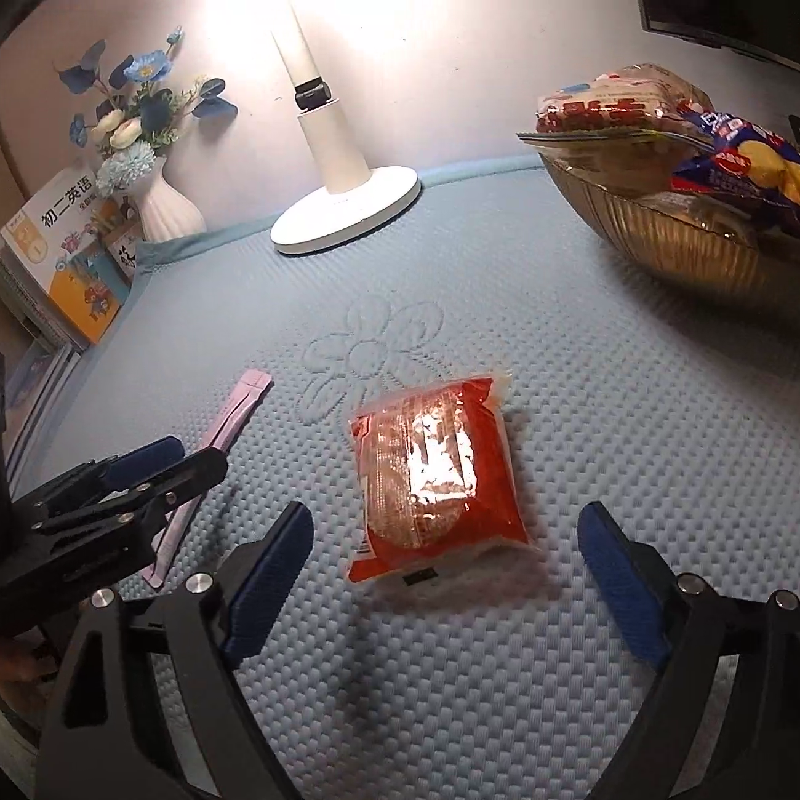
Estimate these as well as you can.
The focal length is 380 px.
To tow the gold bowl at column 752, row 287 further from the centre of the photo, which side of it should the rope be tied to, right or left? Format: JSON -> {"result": "right"}
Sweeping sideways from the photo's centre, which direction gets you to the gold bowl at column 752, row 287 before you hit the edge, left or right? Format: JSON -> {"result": "right"}
